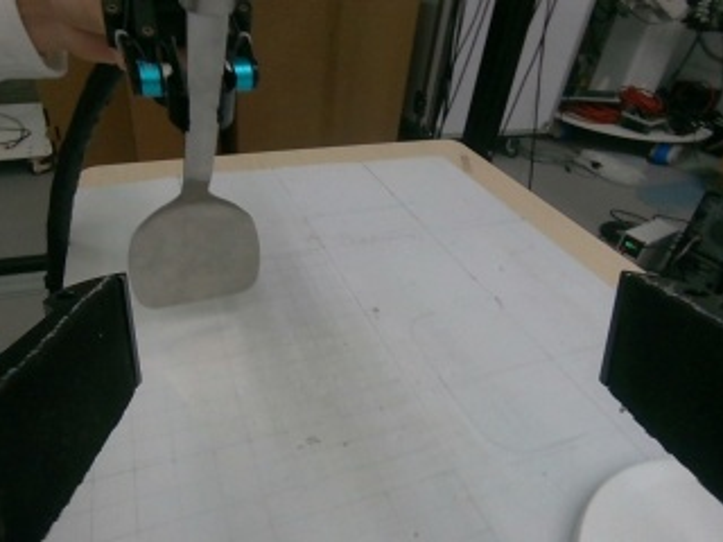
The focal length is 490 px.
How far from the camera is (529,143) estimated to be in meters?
2.680

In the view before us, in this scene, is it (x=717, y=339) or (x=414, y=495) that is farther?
(x=414, y=495)

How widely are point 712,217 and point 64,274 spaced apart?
5.668 feet

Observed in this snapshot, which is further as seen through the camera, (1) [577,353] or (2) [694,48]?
(2) [694,48]

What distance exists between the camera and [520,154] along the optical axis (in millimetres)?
2623

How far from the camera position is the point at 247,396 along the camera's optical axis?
1.127ft

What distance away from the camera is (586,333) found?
1.472ft

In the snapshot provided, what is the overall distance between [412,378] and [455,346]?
0.056m

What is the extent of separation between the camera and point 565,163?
2.620m

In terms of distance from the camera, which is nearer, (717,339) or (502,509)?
(717,339)

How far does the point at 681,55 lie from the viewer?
3162 mm

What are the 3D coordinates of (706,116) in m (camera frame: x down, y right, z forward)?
(-0.888, 1.963, 2.988)

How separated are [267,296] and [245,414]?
0.129 metres

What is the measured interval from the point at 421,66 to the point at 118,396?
2422 mm

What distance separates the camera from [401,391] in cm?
36.6

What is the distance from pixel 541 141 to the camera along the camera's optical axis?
2843mm

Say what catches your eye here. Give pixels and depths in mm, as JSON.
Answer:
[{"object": "blade", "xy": [193, 249], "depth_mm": 323}]

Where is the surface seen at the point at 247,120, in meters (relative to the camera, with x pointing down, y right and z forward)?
(-0.576, -0.439, 1.845)
